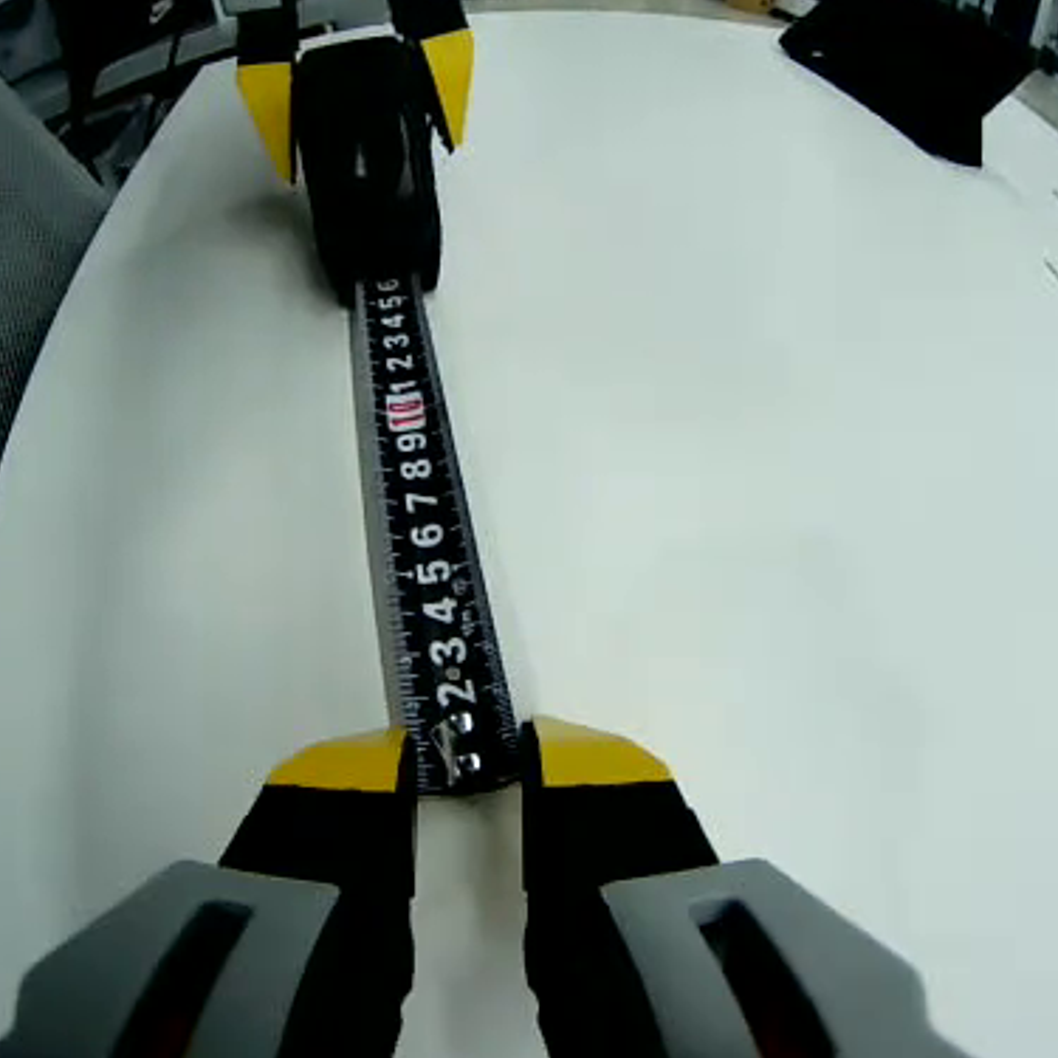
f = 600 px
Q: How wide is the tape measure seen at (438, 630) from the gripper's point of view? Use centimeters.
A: 2.5 cm
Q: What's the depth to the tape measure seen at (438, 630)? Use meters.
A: 0.133 m
